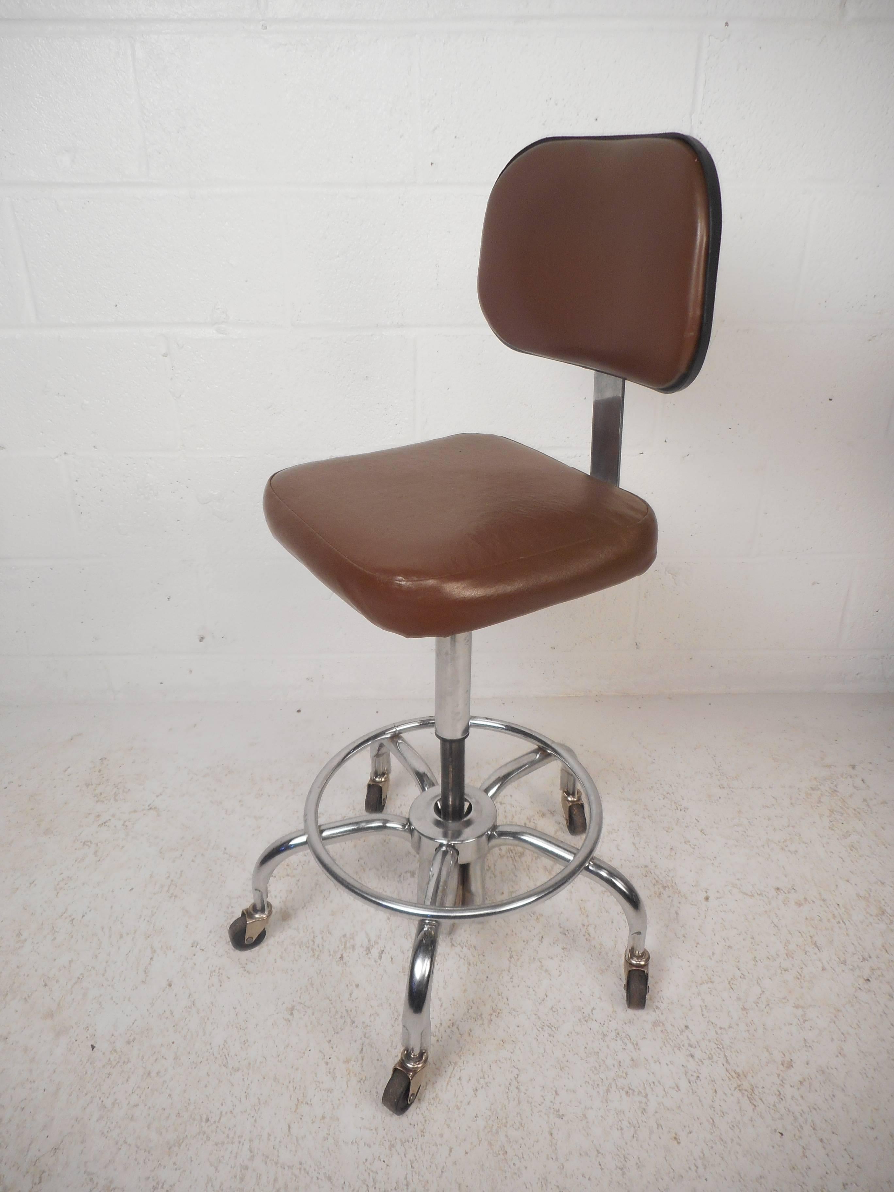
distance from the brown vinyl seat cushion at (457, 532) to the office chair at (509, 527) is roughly 0.07 m
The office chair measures 0.51 m across.
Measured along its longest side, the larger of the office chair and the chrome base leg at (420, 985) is the office chair.
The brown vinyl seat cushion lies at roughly 1.39 m from the camera.
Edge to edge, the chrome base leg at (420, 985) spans 0.03 m.
